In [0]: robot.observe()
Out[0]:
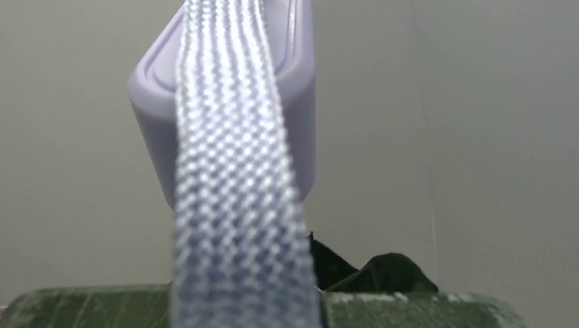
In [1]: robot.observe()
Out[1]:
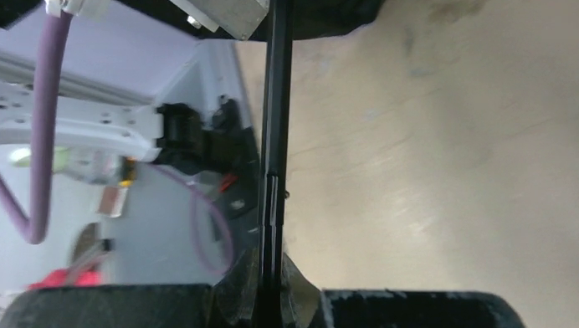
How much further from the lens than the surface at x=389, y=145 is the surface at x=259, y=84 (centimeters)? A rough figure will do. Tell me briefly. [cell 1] The gap is 17 centimeters.
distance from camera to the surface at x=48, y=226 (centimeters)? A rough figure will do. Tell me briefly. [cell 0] Roughly 61 centimeters.
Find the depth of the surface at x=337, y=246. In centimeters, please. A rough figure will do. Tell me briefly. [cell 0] The surface at x=337, y=246 sits about 74 centimeters away.
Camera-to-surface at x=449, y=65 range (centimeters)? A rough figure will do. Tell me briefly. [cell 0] It's 60 centimeters away.
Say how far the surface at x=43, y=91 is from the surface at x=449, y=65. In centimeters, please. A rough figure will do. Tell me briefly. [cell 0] About 65 centimeters, straight-line.
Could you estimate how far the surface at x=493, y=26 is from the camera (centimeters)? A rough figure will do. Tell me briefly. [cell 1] Close to 36 centimeters.
